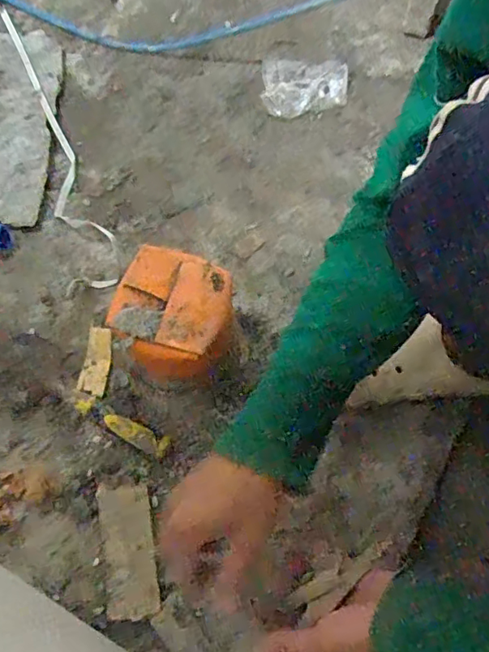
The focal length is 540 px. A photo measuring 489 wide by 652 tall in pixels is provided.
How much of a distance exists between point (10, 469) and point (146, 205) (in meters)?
0.361

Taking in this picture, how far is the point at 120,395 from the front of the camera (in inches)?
23.04

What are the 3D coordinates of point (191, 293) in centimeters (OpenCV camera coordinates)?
(-4.6, -2.9, 47.7)

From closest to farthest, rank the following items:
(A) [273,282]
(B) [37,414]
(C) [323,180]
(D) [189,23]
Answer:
(B) [37,414], (A) [273,282], (C) [323,180], (D) [189,23]

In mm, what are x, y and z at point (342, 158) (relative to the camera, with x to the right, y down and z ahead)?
(134, -229, 757)

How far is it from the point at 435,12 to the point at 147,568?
840 millimetres

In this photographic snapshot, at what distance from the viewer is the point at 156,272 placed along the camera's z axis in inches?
19.20

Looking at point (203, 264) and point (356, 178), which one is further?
point (356, 178)

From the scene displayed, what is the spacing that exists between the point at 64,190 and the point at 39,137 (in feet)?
0.308

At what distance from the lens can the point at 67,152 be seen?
746mm

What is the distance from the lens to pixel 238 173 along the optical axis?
0.745 meters

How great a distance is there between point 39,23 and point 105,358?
565 mm

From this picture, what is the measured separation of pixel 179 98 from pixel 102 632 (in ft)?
2.252

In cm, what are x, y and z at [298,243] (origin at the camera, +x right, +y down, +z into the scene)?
(6.9, -10.5, 70.0)

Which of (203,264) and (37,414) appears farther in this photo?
(37,414)

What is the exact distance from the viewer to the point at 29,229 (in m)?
0.681

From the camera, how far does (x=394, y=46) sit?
831 mm

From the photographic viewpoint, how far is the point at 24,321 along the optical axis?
638 mm

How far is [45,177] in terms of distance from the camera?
2.358 ft

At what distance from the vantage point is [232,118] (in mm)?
782

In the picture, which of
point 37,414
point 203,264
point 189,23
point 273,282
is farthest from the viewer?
point 189,23

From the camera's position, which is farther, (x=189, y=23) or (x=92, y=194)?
(x=189, y=23)

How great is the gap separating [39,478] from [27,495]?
0.066 ft
